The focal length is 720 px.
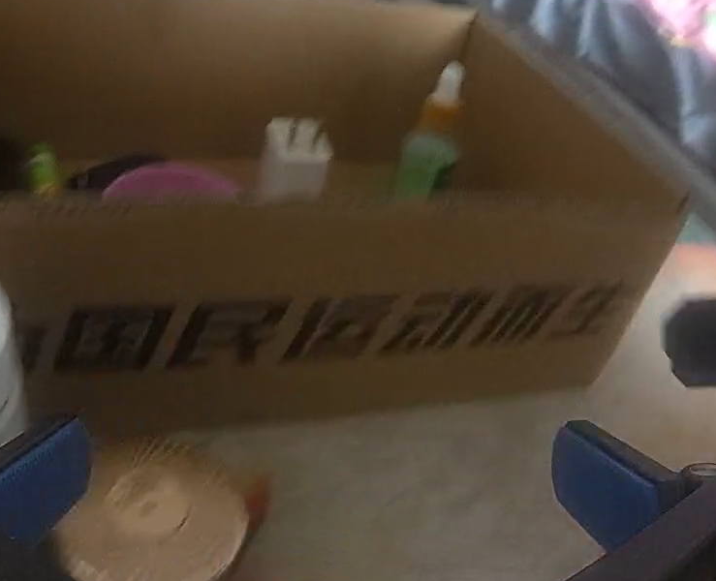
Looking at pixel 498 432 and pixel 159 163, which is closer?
pixel 498 432

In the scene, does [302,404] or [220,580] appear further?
[302,404]

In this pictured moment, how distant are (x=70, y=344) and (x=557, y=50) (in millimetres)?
717

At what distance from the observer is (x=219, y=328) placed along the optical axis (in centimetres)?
23.2

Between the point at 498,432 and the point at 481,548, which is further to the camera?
the point at 498,432

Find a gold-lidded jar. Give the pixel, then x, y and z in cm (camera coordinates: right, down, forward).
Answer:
(154, 525), at (-5.5, 6.5, 18.7)

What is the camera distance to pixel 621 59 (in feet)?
2.299

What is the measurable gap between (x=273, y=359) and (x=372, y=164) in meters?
0.234

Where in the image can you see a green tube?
(42, 168)

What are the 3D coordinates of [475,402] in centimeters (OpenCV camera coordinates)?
(5.1, 4.8, 31.0)

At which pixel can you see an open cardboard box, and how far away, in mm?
[280,294], 229 mm

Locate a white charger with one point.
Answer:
(295, 159)

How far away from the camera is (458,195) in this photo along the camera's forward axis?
0.441 meters

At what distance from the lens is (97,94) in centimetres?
36.6

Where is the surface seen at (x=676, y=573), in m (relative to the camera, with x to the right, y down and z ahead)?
(0.036, 0.032, 0.073)

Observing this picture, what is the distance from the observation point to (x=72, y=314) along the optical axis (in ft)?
0.685

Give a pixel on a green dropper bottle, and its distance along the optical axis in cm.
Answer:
[431, 143], 36.8 cm

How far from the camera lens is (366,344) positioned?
0.849 feet

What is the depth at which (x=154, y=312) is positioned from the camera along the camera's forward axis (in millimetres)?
218

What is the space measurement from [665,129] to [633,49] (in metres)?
0.118

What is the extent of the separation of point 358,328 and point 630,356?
0.595 feet

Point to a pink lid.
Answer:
(170, 182)

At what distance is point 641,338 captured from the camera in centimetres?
37.8
